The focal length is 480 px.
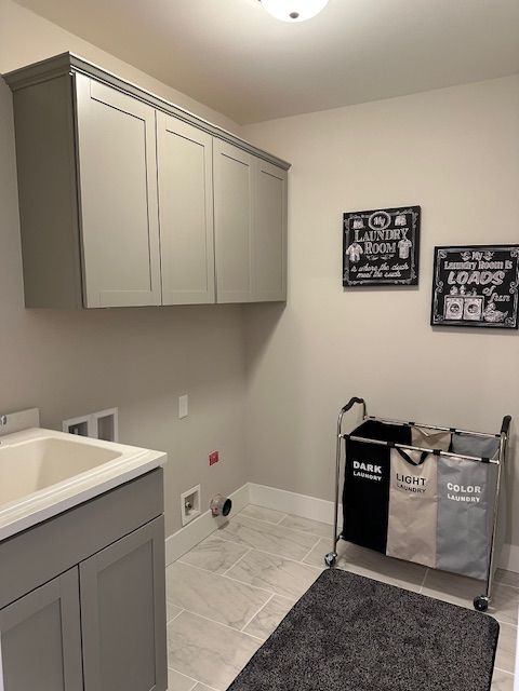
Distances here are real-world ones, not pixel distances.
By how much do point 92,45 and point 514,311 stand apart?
7.62 feet

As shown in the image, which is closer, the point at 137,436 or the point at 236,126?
the point at 137,436

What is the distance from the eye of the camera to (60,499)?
4.15 ft

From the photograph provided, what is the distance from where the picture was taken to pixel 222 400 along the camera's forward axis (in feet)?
10.1

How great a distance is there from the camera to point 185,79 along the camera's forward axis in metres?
2.43

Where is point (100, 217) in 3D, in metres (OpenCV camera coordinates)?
(-0.57, -0.46, 1.73)

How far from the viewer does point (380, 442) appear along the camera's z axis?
7.93 ft

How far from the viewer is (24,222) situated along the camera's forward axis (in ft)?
5.92

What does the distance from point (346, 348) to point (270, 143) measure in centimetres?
138

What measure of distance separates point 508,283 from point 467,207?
17.8 inches

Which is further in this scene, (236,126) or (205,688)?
(236,126)

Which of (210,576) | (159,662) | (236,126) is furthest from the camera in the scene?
(236,126)

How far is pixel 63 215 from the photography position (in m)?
1.70

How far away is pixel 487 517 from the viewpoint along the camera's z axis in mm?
2211

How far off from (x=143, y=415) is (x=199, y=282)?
740 millimetres

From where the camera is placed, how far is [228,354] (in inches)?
124

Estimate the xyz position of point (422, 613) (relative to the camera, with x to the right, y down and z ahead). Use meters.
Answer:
(0.75, 1.23, 2.23)

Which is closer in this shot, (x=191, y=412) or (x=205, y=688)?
(x=205, y=688)

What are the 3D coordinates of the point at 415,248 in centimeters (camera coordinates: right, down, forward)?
(86, -53, 266)

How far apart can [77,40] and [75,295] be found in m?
1.14

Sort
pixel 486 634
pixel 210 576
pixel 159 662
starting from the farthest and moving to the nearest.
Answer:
pixel 210 576, pixel 486 634, pixel 159 662

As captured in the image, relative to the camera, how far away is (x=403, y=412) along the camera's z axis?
281 centimetres

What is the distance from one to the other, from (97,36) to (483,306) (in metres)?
2.18
